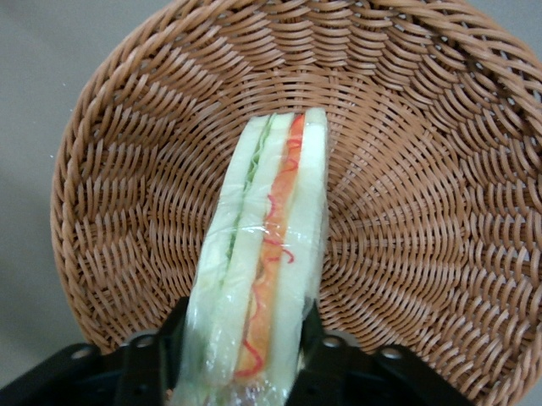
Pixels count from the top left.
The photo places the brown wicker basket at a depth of 0.189 m.
